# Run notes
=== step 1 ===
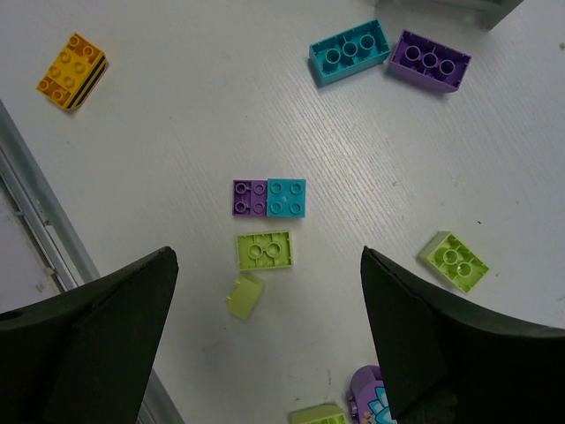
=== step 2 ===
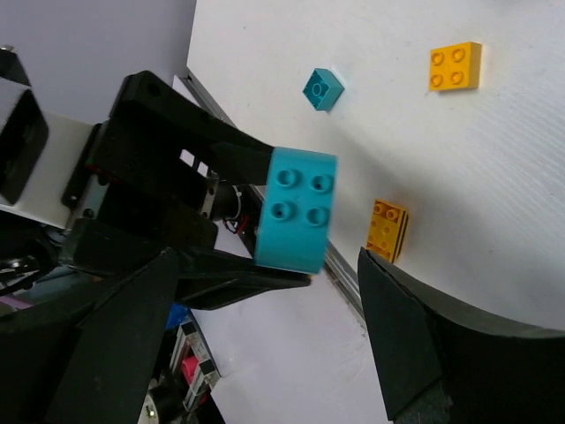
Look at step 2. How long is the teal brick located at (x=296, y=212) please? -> around 6.0 cm
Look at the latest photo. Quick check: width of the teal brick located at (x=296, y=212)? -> Around 3.2 cm across.
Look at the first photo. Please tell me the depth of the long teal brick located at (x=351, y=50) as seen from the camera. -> Roughly 30.9 cm from the viewpoint.
